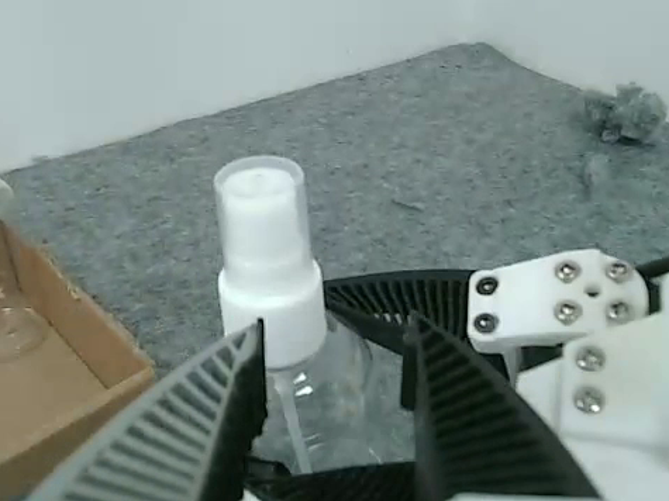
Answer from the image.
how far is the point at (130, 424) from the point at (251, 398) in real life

The straight-line distance between the point at (251, 398) and the point at (130, 424) is 25mm.

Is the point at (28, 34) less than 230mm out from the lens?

no

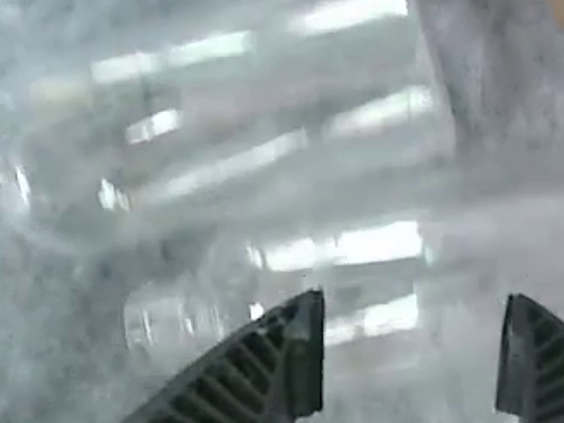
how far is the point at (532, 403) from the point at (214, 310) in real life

The straight-line distance between the point at (214, 310) and the point at (532, 403) is 106mm.

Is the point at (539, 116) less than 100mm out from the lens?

no

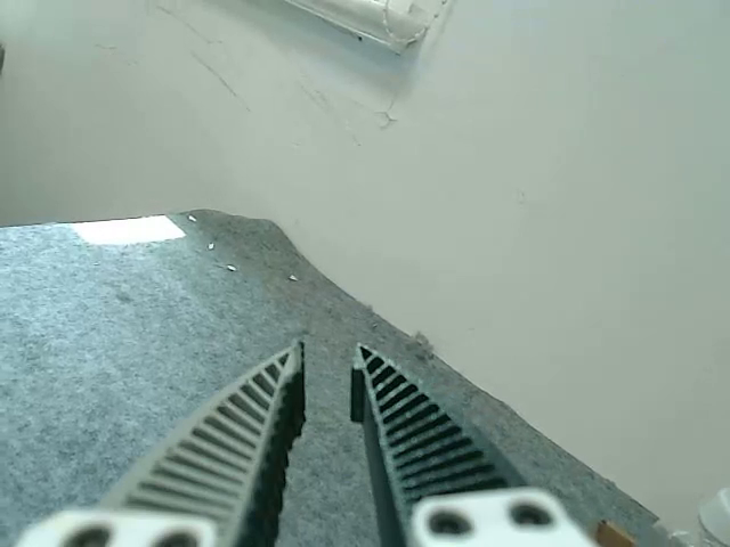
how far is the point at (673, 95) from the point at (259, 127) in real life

The straight-line distance between the point at (259, 127) and the point at (673, 95) is 429mm.

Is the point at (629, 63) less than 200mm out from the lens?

no

